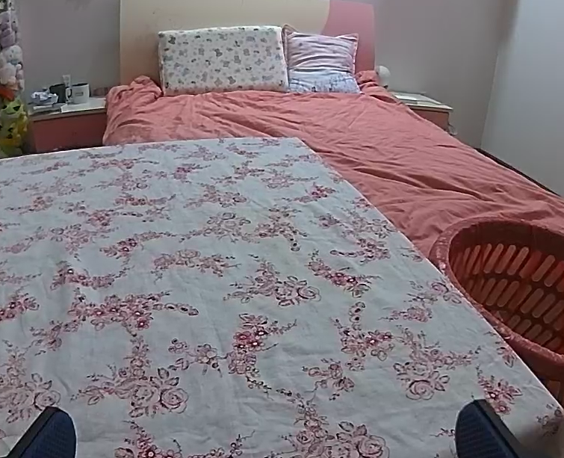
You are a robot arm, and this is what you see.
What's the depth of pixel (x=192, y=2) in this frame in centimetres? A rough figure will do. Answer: 229 cm
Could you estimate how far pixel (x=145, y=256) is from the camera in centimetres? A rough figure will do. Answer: 38 cm
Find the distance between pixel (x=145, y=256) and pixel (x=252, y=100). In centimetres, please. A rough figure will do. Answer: 191 cm
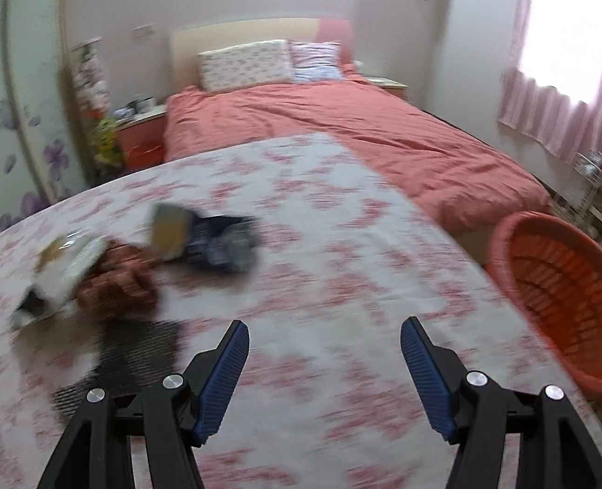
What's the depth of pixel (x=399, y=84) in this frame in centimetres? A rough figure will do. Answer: 225 cm
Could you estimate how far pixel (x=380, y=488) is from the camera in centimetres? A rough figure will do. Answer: 11 cm
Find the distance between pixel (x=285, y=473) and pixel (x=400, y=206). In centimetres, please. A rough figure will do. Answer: 28 cm
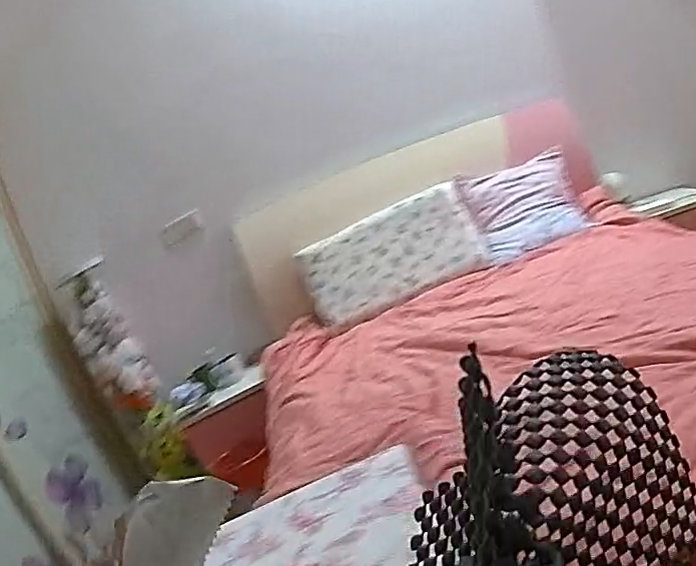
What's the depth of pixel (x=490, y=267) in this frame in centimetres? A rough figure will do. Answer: 225 cm
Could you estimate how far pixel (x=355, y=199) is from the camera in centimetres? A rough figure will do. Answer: 250 cm
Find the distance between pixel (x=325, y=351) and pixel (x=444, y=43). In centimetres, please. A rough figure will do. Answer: 140 cm
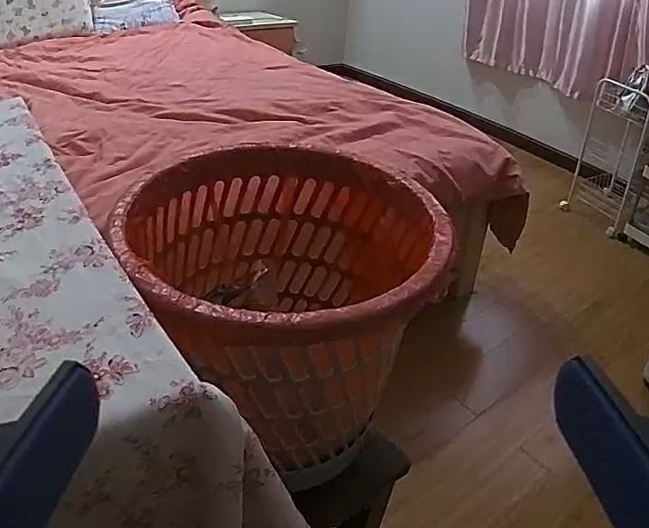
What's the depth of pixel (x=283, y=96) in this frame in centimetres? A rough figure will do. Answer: 151 cm
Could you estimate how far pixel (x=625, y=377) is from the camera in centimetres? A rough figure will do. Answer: 132 cm
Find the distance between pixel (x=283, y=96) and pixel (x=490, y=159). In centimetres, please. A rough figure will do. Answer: 60 cm
